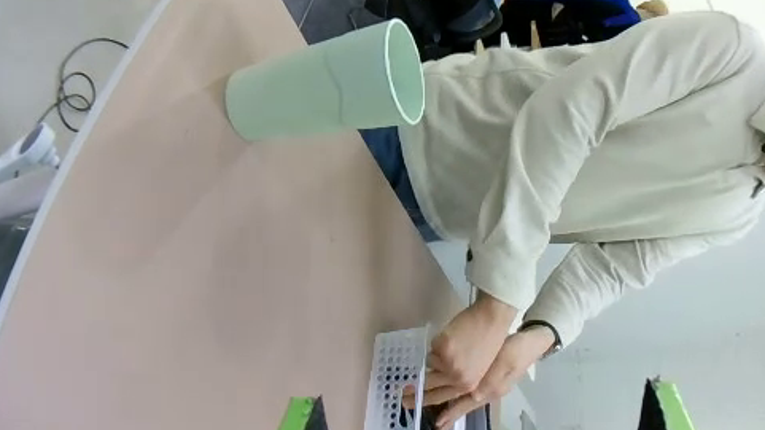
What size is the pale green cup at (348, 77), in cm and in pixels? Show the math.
Physical size ≈ 17.3 cm
Endpoints: (226, 91), (422, 69)
Size in the image = sqrt((422 - 226)^2 + (91 - 69)^2) = 197 px
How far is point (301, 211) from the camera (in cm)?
58.9
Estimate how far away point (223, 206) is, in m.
0.47
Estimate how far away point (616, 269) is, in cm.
94.1
